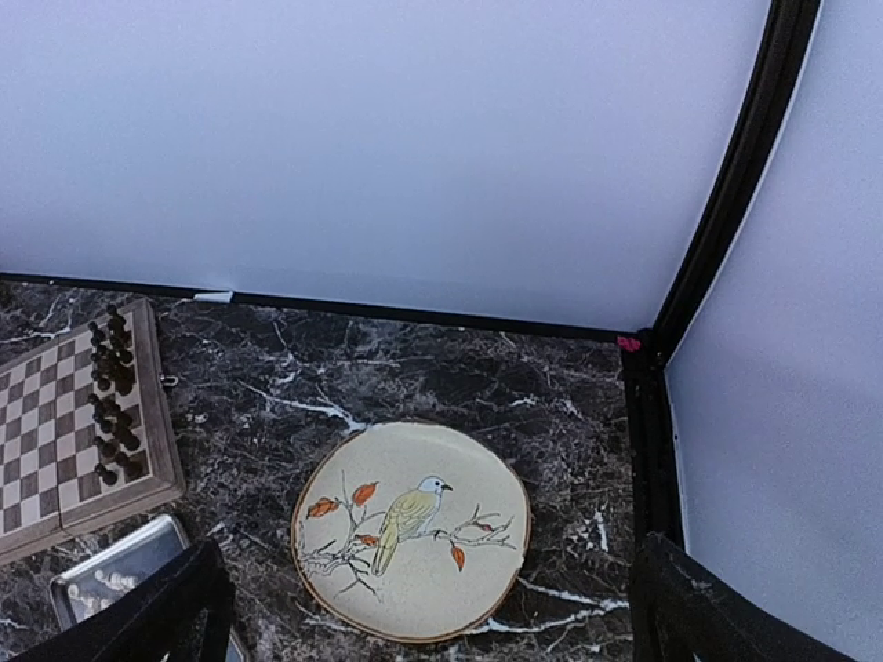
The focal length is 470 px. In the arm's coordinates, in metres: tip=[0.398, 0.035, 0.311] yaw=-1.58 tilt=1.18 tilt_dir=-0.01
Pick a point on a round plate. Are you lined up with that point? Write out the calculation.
Round plate: pixel (411, 517)
Spot straight below the gripper: (430, 652)
Gap right in the picture ~ -0.016 m
Gap up in the picture ~ 0.117 m
Picture right, in the arm's axes = (cos(yaw), sin(yaw)) = (cos(-1.58), sin(-1.58)) = (-0.009, -1.000)
Picture up, in the arm's axes = (-sin(yaw), cos(yaw)) = (1.000, -0.009)
Move = gap right * picture right + gap up * picture up = -0.016 * (-0.009, -1.000) + 0.117 * (1.000, -0.009) = (0.117, 0.015) m
Goal = tip + move = (0.398, 0.035) + (0.117, 0.015) = (0.515, 0.050) m
Length of the move = sqrt(0.117**2 + 0.015**2) = 0.118 m
Lined up (within 0.02 m)? 0.118 >= 0.02, so no
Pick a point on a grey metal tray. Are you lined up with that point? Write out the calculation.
Grey metal tray: pixel (93, 585)
Spot straight below the gripper: (430, 652)
Gap right in the picture ~ -0.326 m
Gap up in the picture ~ 0.017 m
Picture right, in the arm's axes = (cos(yaw), sin(yaw)) = (cos(-1.58), sin(-1.58)) = (-0.009, -1.000)
Picture up, in the arm's axes = (-sin(yaw), cos(yaw)) = (1.000, -0.009)
Move = gap right * picture right + gap up * picture up = -0.326 * (-0.009, -1.000) + 0.017 * (1.000, -0.009) = (0.020, 0.326) m
Goal = tip + move = (0.398, 0.035) + (0.020, 0.326) = (0.418, 0.361) m
Length of the move = sqrt(0.020**2 + 0.326**2) = 0.327 m
Lined up (within 0.02 m)? 0.327 >= 0.02, so no
